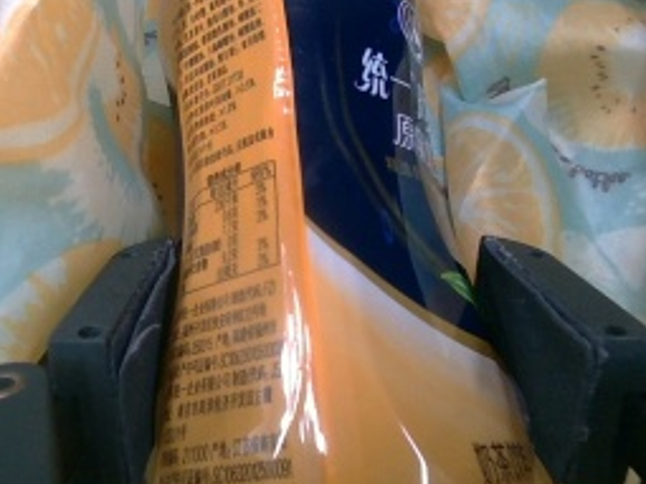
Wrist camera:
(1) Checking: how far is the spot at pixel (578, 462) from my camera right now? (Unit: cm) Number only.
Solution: 7.4
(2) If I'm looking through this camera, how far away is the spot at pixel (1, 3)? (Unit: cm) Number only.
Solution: 7.3
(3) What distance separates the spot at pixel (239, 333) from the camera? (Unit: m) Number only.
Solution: 0.070
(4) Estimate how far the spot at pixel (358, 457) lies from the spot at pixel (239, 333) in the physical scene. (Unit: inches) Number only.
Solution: 0.8
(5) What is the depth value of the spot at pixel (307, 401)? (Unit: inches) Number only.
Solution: 2.5
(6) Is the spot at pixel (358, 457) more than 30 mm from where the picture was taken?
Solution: yes
